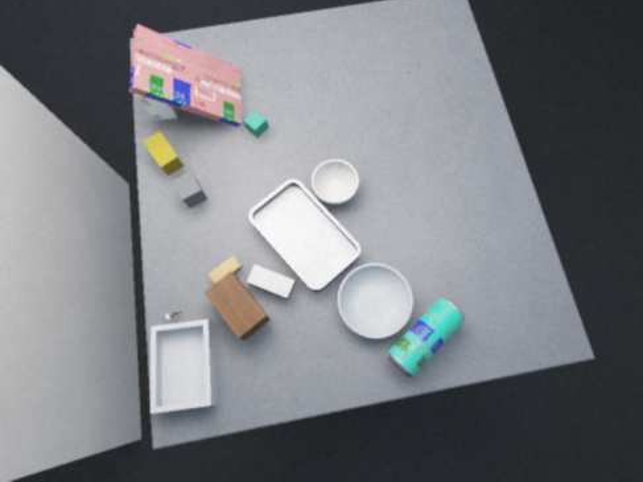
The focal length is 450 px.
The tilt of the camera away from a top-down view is 17°.
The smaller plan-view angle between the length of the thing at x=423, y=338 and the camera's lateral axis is 44°.
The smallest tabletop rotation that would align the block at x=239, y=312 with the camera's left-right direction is 50°.
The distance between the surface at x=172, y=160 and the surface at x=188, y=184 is 2.4 in.
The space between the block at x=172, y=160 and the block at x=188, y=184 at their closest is 1.5 in.
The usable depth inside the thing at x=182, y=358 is 1.1 in.
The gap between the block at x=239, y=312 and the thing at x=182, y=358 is 0.9 in.
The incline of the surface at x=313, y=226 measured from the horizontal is 0°.
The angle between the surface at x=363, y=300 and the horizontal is 0°.
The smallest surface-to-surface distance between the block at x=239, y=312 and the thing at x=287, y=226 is 3.2 in.
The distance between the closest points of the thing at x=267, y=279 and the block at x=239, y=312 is 0.3 in.
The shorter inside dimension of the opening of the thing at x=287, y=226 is 4.1 in.
